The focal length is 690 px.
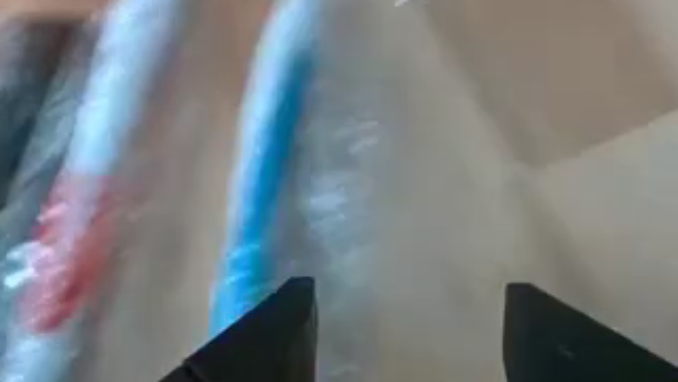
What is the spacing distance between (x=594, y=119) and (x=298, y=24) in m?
0.06

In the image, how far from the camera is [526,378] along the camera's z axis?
91mm

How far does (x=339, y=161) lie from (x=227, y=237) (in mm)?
24

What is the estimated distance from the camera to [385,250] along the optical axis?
0.390 feet

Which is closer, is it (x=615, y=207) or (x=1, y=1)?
(x=615, y=207)

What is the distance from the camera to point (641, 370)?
0.239 ft

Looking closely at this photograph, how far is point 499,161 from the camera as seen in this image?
12.1 centimetres

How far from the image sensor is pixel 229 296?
0.12m

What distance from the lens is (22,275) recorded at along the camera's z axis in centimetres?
12.4

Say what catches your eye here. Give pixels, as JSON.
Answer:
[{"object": "clear-wrapped sticks", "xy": [271, 138]}]

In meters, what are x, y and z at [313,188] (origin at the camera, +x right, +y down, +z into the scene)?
(-0.005, 0.000, 0.123)

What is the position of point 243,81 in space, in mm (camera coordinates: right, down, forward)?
(-18, -21, 131)

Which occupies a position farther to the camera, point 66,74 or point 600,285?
point 66,74

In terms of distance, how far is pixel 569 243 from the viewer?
11.6 centimetres

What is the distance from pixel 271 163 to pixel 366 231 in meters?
0.02

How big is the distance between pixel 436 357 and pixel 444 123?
0.04 meters

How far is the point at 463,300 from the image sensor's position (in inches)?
4.52
